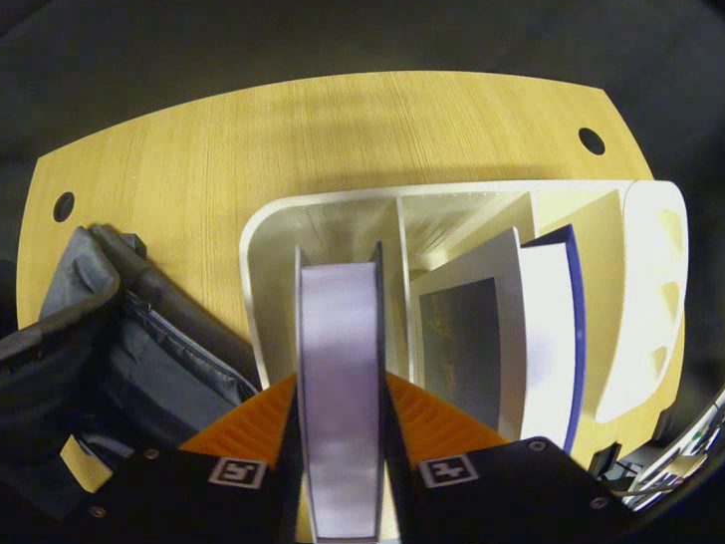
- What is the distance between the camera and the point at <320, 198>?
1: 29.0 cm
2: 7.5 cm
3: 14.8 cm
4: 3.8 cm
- 3
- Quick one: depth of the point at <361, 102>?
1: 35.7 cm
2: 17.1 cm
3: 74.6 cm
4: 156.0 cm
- 1
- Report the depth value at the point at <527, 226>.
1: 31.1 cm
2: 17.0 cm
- 2
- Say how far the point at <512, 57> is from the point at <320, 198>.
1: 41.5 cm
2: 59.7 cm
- 1
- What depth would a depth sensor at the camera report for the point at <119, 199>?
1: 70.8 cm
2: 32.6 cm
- 2
